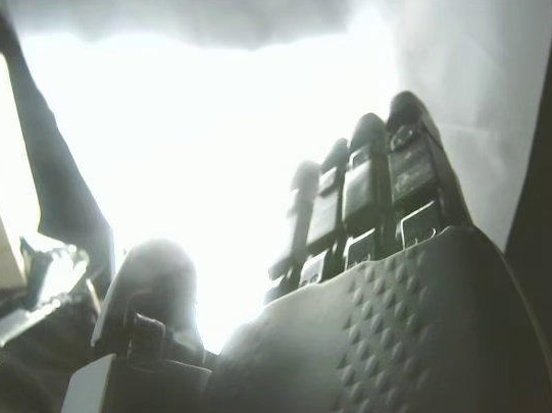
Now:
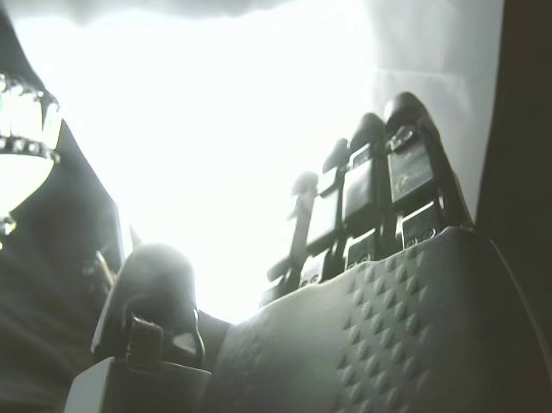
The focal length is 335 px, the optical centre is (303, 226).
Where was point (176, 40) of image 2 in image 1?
[186, 68]
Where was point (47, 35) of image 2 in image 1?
[53, 53]
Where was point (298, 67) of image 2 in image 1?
[314, 107]
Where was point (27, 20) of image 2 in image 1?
[33, 37]
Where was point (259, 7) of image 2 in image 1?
[277, 42]
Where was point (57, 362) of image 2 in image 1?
[37, 386]
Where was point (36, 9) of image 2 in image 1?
[44, 27]
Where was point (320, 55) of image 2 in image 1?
[339, 96]
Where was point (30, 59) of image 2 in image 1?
[33, 76]
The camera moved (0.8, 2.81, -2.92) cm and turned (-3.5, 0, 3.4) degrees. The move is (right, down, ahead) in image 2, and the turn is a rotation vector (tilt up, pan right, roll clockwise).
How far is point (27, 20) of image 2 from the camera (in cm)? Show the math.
Same point in image 1: (33, 37)
Lens distortion: too large to triangulate
Depth by eye ≈ 44.2 cm
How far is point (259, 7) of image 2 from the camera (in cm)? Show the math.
Same point in image 1: (277, 42)
Lens distortion: small
With the camera's turn undone = (277, 42) rotated by (3.5, 0, -3.4) degrees = (264, 16)
Parallax in y = 16 - 7 = 9 px, too small to triangulate
Depth by eye ≈ 32.4 cm
